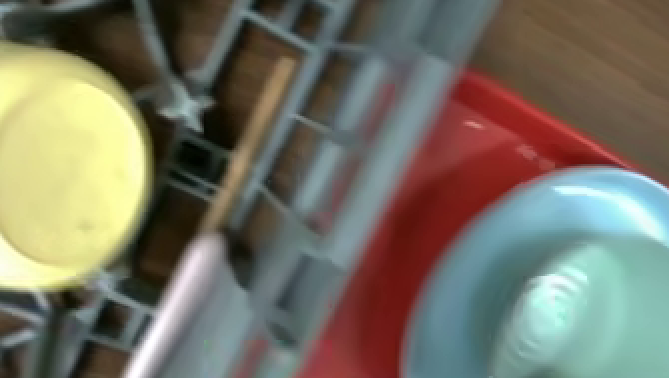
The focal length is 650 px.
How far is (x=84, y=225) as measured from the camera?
158 millimetres

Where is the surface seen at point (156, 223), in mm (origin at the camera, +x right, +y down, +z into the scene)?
(-72, 14, 262)

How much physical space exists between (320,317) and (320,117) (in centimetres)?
9.7

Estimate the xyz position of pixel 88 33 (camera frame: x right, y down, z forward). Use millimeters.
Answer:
(-92, -58, 243)

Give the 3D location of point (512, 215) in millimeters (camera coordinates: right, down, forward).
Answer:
(83, 12, 302)

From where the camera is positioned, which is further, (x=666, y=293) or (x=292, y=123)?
(x=666, y=293)

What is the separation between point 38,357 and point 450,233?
0.608ft

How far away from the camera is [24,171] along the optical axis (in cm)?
14.5

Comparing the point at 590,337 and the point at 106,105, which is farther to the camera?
the point at 590,337

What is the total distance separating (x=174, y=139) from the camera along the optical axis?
0.250 m

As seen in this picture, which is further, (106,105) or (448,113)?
(448,113)

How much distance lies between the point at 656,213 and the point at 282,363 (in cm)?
23.4

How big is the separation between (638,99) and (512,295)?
11.9 centimetres

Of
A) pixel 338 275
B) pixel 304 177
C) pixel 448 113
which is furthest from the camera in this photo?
pixel 448 113

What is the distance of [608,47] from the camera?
1.047ft

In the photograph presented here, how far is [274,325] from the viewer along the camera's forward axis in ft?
0.652

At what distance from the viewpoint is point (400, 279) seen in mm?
310

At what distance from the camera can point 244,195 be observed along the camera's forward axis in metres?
0.261

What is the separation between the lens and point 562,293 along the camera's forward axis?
33.3cm

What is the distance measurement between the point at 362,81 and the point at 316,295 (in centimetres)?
7.0

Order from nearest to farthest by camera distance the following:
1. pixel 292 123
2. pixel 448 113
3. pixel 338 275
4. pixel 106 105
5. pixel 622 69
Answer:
pixel 106 105 → pixel 338 275 → pixel 292 123 → pixel 448 113 → pixel 622 69

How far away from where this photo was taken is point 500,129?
0.307 meters

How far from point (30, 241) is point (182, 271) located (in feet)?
0.314
